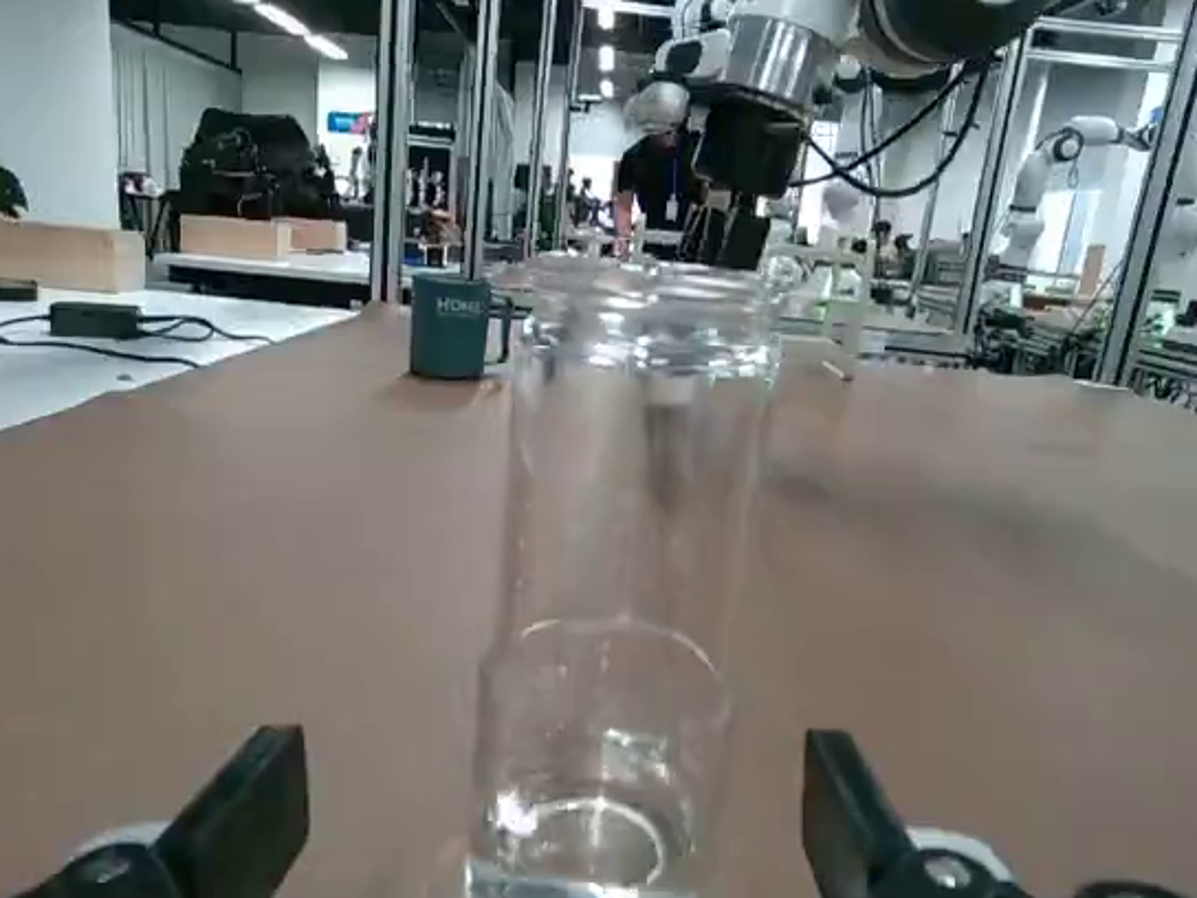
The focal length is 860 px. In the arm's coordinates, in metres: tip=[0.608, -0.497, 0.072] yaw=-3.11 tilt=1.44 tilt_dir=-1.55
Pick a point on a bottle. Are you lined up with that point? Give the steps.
Bottle: pixel (608, 650)
Going straight down, the gripper lands: below the image
Gap right in the image ≈ 0.007 m
Gap up in the image ≈ 0.016 m
Image right, in the arm's axes = (cos(yaw), sin(yaw)) = (cos(-3.11), sin(-3.11)) = (-1.000, -0.032)
Image up, in the arm's axes = (-sin(yaw), cos(yaw)) = (0.032, -1.000)
Move = gap right × image right + gap up × image up = 0.007 × (-1.000, -0.032) + 0.016 × (0.032, -1.000) = (-0.006, -0.016) m
Goal = tip + move = (0.608, -0.497) + (-0.006, -0.016) = (0.602, -0.513) m
Distance to move = √((-0.006)² + (-0.016)²) = 0.017 m
Lined up (within 0.02 m)? 0.017 < 0.02, so yes
